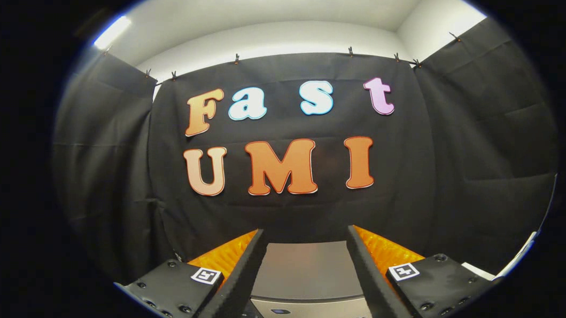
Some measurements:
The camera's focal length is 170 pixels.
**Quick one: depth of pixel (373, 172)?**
~87.6 centimeters

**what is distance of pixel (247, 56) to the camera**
~115.4 centimeters

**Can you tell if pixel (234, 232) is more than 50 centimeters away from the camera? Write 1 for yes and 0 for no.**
1

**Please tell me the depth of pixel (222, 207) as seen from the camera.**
~96.9 centimeters

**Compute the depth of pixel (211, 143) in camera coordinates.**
~100.6 centimeters

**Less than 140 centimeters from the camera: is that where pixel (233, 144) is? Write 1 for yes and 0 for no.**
1

